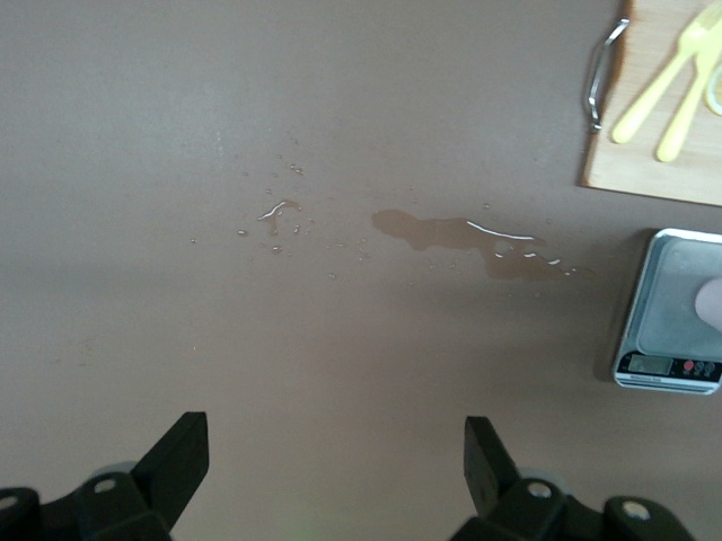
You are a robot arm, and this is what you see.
> Could you work out the distance between the point at (581, 122) and the point at (213, 209)? In centimetres, please. Round it.
43 centimeters
> Is the point at (281, 47) in excess of 100 centimeters from the lens? (yes/no)
no
> does the point at (213, 209) sit closer to the lens than the point at (663, 510) does
(yes/no)
no
> Tell me the distance from the viewpoint to the point at (487, 106). In centimetres, please. Round it.
48 centimeters
> How distant is the point at (278, 171) from the point at (281, 47)? In centimetres, please. Round it.
13 centimeters
> How far does the point at (581, 122) lie from the point of view of this shot? In centimetres, please. Round it.
49 centimeters
